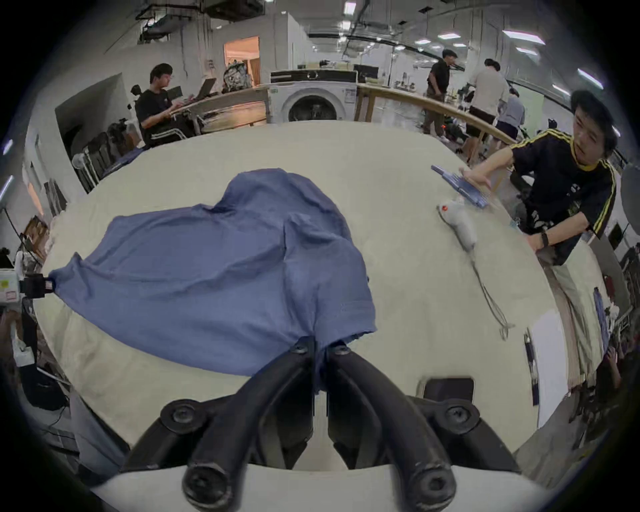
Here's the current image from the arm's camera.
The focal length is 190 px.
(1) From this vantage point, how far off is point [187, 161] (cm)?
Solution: Estimated at 52.8 cm.
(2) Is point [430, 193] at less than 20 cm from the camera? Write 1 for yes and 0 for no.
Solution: 0
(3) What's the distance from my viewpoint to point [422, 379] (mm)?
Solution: I'd say 173 mm.
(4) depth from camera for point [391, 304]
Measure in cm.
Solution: Depth: 23.5 cm.
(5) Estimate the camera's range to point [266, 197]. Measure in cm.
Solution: It's roughly 31.8 cm from the lens.
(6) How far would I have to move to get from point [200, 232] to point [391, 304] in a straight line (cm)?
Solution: Just about 33.3 cm.
